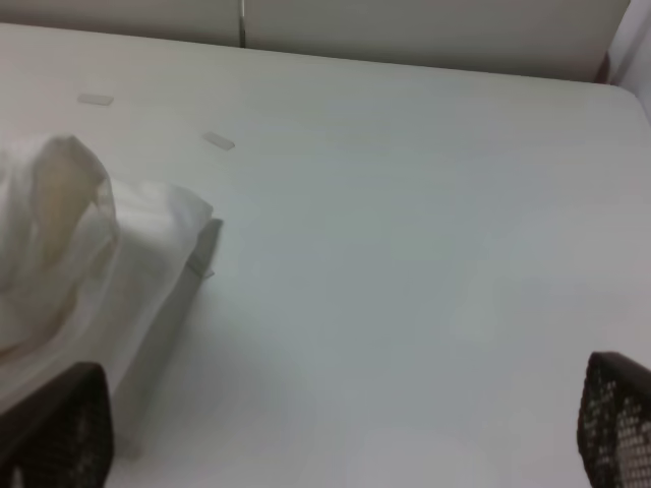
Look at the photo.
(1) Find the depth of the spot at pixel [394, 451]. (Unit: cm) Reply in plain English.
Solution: The z-distance from the camera to the spot at pixel [394, 451] is 36.0 centimetres.
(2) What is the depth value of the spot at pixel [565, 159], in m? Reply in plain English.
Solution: In this image, the depth of the spot at pixel [565, 159] is roughly 0.575 metres.
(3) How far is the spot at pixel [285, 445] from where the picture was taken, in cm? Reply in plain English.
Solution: The depth of the spot at pixel [285, 445] is 35.7 centimetres.
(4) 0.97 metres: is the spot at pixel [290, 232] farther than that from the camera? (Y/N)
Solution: N
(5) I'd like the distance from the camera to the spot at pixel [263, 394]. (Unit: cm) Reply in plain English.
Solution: From the viewpoint of this photo, the spot at pixel [263, 394] is 37.9 centimetres away.
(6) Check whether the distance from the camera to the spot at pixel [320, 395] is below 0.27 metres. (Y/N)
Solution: N
